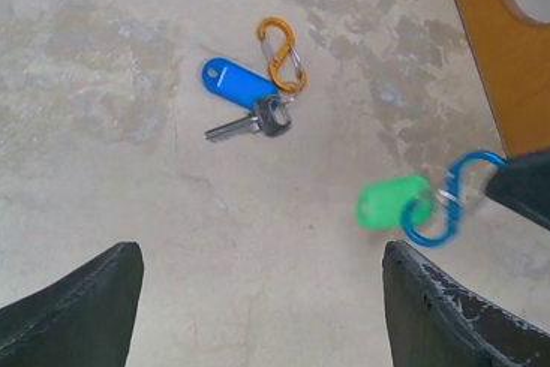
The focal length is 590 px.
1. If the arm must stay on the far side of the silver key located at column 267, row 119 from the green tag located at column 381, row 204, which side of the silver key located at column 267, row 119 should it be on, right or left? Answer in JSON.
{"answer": "left"}
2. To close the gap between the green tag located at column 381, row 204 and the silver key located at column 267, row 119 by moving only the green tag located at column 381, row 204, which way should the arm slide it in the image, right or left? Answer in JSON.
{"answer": "left"}
